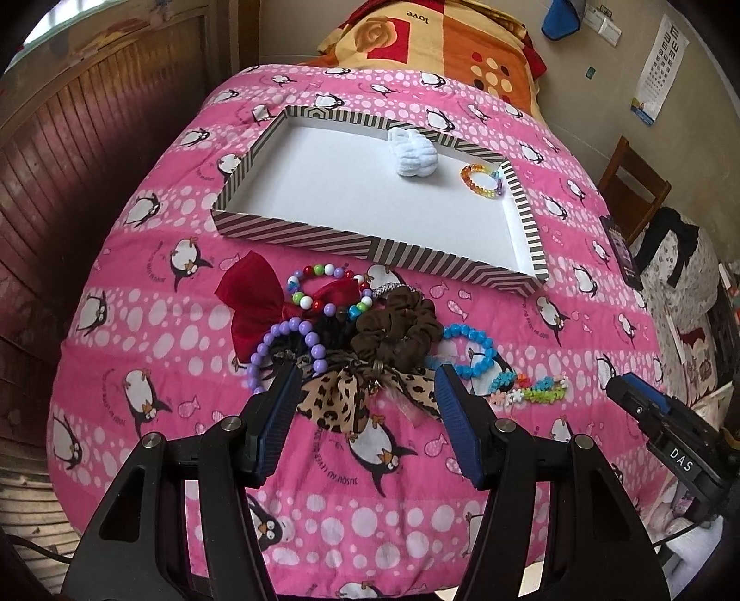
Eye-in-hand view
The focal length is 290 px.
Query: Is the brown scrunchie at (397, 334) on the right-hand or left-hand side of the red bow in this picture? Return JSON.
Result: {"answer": "right"}
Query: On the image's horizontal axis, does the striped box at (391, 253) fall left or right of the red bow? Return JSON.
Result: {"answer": "right"}
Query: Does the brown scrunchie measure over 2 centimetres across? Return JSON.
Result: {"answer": true}
